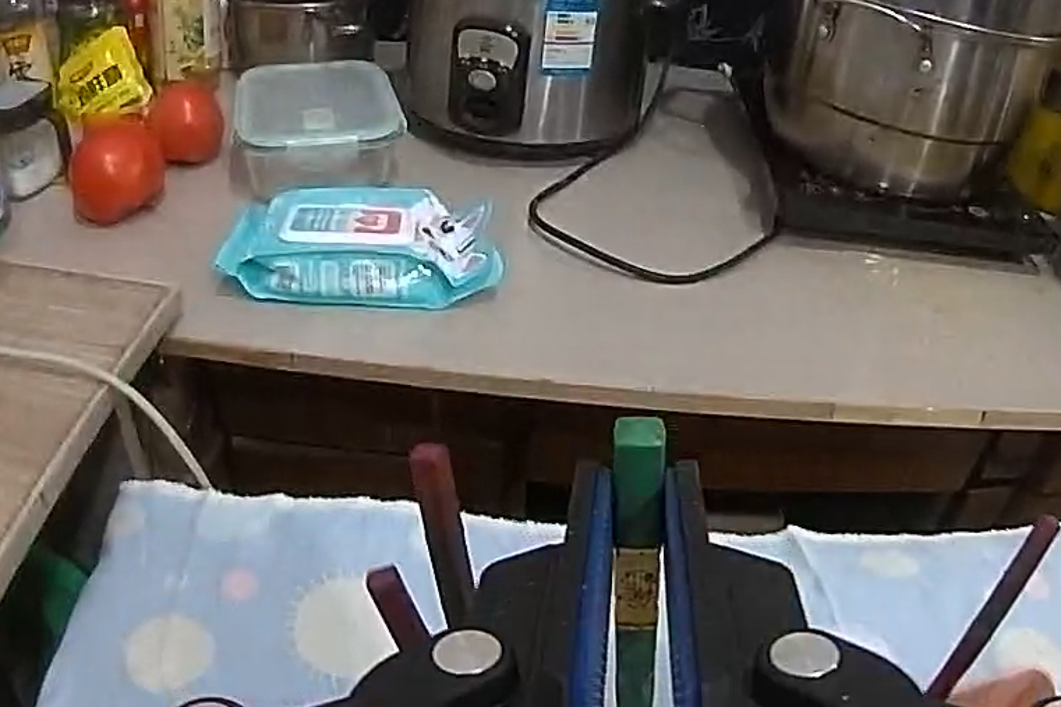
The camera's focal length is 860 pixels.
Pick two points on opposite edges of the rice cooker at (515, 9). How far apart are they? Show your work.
Real size: about 25.6 cm
Edges: (409, 8), (677, 11)
Size in pixels = sqrt((677 - 409)^2 + (11 - 8)^2) = 268 px
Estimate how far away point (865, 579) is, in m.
0.453
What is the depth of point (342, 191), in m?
0.629
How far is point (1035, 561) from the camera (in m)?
0.222
